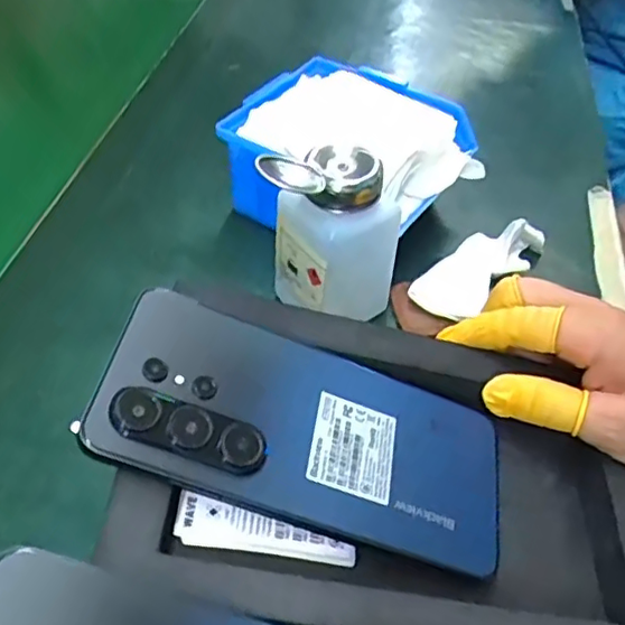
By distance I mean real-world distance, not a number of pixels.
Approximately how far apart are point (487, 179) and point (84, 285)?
270mm

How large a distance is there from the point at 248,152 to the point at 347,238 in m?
0.120

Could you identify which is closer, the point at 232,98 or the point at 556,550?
the point at 556,550

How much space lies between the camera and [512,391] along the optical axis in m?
0.296

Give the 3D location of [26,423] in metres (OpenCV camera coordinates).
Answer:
(-0.145, 0.057, 0.334)

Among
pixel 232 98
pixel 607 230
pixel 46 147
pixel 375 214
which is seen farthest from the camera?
pixel 46 147

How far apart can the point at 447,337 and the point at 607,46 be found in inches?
32.95

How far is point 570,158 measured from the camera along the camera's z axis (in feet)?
3.114

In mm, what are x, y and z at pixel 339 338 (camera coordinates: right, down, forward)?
(12, 12, 299)

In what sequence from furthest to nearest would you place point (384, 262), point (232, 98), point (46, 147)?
point (46, 147), point (232, 98), point (384, 262)

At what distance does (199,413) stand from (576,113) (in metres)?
0.763

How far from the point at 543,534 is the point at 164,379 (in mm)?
176

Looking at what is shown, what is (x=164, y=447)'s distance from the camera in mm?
237

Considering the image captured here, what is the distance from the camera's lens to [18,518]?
0.302 m

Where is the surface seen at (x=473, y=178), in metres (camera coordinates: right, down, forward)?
(0.105, -0.087, 0.431)

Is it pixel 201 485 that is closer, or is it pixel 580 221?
pixel 201 485

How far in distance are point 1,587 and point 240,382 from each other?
0.108 meters

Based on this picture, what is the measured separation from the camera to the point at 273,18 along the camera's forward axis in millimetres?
896

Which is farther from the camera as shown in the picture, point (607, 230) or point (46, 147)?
point (46, 147)

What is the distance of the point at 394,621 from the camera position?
226 millimetres

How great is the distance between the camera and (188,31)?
644mm

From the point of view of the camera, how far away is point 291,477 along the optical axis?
9.84 inches

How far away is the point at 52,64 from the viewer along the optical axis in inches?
42.30
